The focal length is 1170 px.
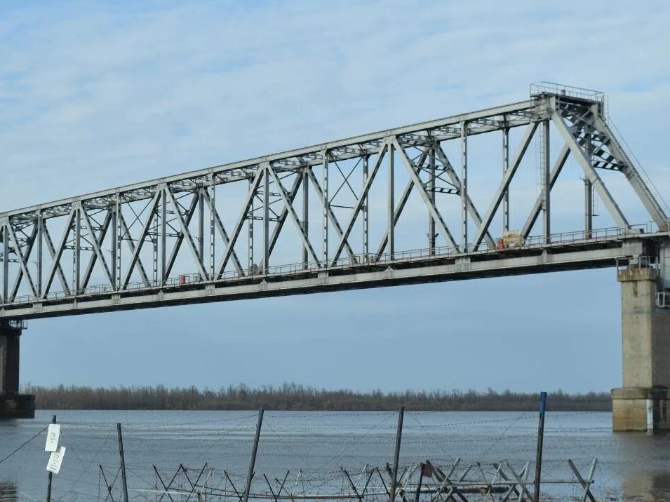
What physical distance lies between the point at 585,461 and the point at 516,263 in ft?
99.9

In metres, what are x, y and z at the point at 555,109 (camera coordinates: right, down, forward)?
(13.31, -8.54, 72.72)

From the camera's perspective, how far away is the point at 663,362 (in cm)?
6532

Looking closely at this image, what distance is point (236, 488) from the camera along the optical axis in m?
31.9

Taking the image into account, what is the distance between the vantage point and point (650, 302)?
216ft

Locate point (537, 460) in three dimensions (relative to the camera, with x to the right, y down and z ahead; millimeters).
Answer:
(2539, 2638, 14849)

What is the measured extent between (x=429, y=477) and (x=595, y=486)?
847 centimetres

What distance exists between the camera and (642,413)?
64496mm

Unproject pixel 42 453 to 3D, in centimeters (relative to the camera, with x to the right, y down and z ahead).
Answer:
(-1333, 926, 5235)

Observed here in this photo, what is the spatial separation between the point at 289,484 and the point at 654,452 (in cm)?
2348

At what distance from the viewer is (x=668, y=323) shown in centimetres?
6595

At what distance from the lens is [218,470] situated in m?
39.2

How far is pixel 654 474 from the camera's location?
37851 millimetres

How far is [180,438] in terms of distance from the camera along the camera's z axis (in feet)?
243

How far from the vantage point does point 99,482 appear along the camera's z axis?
34.4 meters
